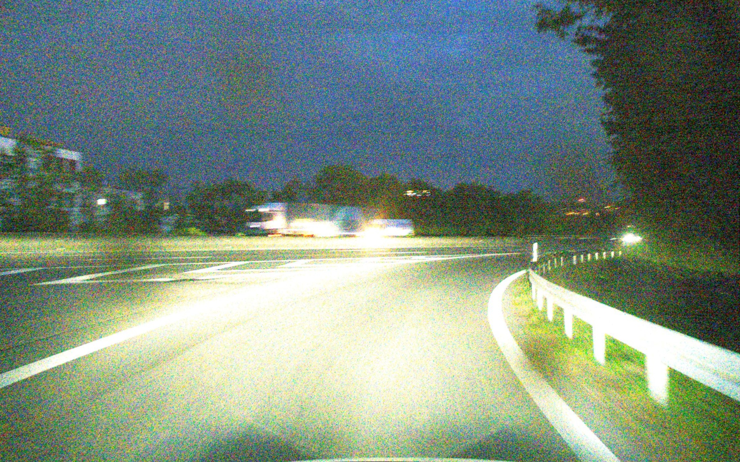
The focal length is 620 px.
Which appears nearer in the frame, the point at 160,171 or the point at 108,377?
the point at 108,377

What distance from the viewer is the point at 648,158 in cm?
1473

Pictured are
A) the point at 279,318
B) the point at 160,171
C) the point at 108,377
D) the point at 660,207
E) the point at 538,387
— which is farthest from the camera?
the point at 160,171

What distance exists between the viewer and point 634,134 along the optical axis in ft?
64.4

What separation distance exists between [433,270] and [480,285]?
5532mm

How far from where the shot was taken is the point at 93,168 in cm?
6093

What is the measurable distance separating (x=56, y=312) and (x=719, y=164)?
11.9 metres

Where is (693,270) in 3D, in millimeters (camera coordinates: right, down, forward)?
(6785, 880, 13295)

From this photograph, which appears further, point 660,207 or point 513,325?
point 660,207

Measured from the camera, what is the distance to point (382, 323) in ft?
33.3

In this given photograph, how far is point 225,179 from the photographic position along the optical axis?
74.4 m

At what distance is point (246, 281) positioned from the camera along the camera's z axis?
54.4 feet

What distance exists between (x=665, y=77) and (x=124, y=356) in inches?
397

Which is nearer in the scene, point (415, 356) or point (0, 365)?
point (0, 365)

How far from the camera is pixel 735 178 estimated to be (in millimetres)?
10826

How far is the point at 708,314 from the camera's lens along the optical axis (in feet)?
33.8

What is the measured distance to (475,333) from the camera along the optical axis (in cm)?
977

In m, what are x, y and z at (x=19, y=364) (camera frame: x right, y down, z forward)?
(-3.57, 1.31, 6.23)

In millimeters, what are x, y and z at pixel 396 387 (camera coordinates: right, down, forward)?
(198, 1515, 6185)

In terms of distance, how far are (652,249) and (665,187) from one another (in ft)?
13.1

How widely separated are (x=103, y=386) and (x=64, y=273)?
46.5 ft

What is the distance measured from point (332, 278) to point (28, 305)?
8728mm

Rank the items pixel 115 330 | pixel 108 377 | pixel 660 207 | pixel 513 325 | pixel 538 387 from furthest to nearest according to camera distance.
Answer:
pixel 660 207
pixel 513 325
pixel 115 330
pixel 538 387
pixel 108 377
